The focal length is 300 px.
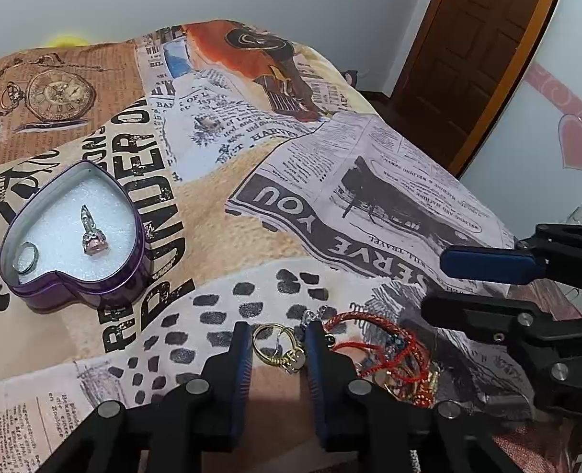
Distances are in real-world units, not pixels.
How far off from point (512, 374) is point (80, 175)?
298mm

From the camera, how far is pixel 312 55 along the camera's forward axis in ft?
1.908

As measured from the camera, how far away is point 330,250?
0.169 m

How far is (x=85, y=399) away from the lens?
0.353ft

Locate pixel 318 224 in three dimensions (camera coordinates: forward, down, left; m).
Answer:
(0.183, -0.007, -0.017)

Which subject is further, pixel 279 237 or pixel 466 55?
pixel 466 55

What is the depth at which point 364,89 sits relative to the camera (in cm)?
194.8

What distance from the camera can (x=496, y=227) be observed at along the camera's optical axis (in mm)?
264

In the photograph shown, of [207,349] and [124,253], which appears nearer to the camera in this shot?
[207,349]

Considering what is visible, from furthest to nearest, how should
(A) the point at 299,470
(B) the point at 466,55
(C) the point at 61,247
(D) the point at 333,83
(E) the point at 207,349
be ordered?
(B) the point at 466,55 → (D) the point at 333,83 → (C) the point at 61,247 → (E) the point at 207,349 → (A) the point at 299,470

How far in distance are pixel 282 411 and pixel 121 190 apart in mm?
154

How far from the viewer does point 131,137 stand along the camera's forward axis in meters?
0.231

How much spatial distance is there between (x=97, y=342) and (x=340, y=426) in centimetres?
14.1

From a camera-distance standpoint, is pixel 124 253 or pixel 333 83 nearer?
pixel 124 253

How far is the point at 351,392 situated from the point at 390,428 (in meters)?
0.017

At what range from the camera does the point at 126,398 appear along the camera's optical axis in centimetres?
11.2

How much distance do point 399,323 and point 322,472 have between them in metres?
0.083

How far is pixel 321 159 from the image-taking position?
232 millimetres

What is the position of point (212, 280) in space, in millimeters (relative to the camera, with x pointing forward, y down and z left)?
(137, 21, 38)

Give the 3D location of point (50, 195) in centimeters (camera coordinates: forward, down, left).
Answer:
(15.0, -3.2, 16.3)

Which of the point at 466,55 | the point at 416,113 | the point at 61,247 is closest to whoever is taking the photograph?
the point at 61,247

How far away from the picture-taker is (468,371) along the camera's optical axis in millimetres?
122

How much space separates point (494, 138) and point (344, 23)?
1098mm
